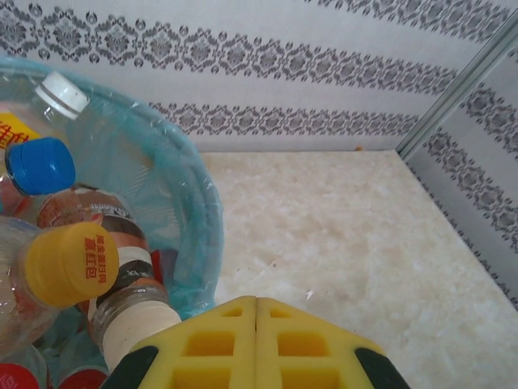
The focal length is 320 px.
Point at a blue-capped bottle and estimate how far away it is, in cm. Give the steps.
Location: (36, 168)
Edges: (15, 143), (41, 195)
Apparent span = √((41 − 15)² + (195 − 143)²) = 58 px
Physical span ≈ 2.8 cm
Distance = focal length × physical span ÷ apparent span = 320 × 2.8 ÷ 58 = 15.4 cm
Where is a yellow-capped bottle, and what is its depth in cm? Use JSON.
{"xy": [61, 267], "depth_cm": 11.1}
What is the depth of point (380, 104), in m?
0.736
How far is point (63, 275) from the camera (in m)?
0.111
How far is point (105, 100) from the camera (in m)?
0.247
